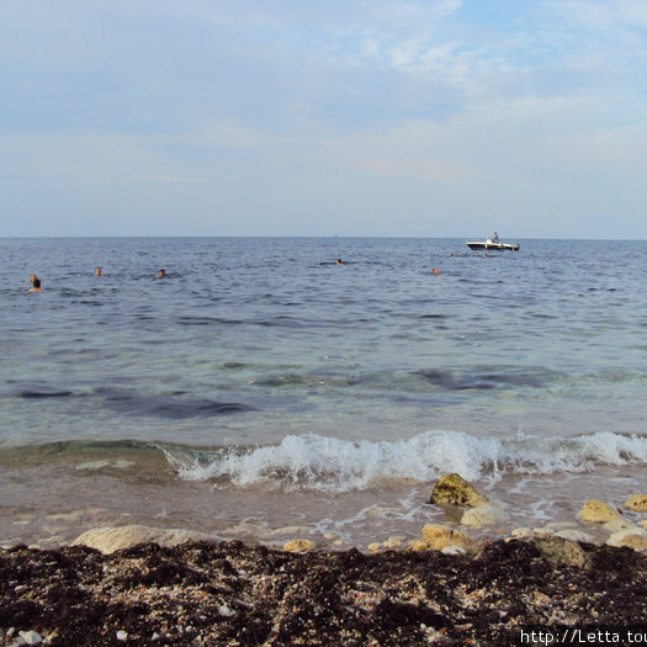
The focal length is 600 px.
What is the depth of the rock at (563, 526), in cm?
563.3
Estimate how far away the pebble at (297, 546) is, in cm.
502.3
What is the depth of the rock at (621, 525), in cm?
551.8
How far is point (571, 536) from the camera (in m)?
5.273
